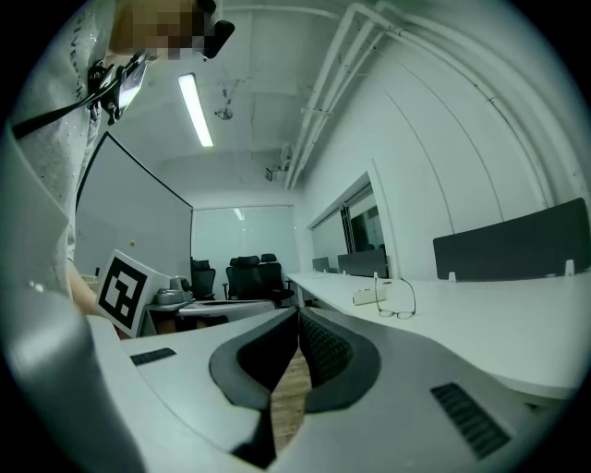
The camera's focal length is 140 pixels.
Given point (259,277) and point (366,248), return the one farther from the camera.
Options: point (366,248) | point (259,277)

point (259,277)

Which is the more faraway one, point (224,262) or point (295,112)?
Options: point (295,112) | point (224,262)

point (224,262)

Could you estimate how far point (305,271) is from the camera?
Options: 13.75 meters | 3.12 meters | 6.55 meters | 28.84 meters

3.12 meters

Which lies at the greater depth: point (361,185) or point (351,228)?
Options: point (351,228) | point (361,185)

point (351,228)

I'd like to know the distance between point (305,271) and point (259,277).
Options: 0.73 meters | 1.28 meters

1.28 meters

